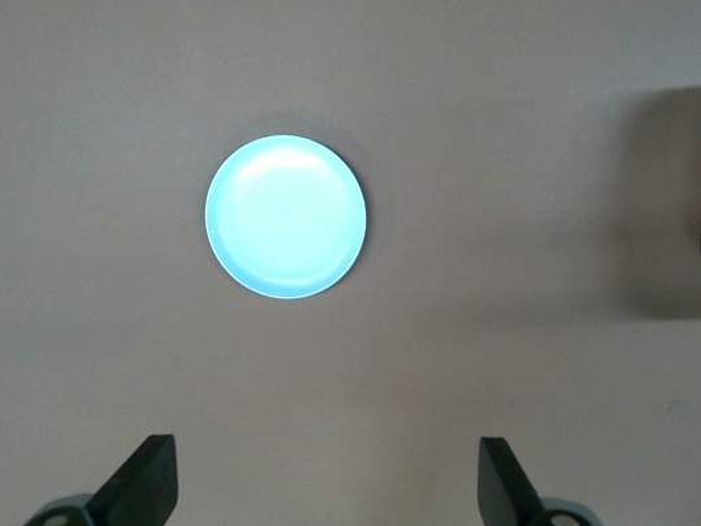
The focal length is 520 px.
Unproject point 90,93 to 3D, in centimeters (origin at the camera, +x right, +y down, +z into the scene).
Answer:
(-30.1, -19.7, 60.0)

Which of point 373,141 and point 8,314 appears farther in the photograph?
point 8,314

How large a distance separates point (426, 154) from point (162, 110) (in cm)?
30.7

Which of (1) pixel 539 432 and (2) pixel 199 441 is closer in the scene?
(1) pixel 539 432

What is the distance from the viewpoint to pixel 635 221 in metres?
0.570

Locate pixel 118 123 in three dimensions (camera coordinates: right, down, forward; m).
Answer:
(-0.270, -0.162, 0.603)

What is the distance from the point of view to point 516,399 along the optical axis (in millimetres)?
617

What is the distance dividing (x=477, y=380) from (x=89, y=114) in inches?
21.96

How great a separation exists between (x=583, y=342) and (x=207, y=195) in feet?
1.543

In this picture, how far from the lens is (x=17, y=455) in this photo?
2.265ft

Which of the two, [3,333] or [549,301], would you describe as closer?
[549,301]

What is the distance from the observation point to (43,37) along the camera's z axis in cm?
59.4

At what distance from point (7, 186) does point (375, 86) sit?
46.0cm

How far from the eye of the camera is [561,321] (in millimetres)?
597

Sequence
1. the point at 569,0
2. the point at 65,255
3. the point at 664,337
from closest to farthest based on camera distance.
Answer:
1. the point at 569,0
2. the point at 664,337
3. the point at 65,255

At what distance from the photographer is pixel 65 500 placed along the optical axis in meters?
0.696

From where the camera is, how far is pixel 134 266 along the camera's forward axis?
631 millimetres

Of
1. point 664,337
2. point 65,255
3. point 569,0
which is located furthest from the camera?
point 65,255

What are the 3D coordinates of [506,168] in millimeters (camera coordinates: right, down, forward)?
(175, -105, 573)

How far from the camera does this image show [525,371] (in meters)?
0.610

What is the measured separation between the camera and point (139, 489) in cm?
12.6

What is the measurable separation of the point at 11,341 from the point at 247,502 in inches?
14.59

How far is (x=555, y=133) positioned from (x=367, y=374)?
0.353 meters
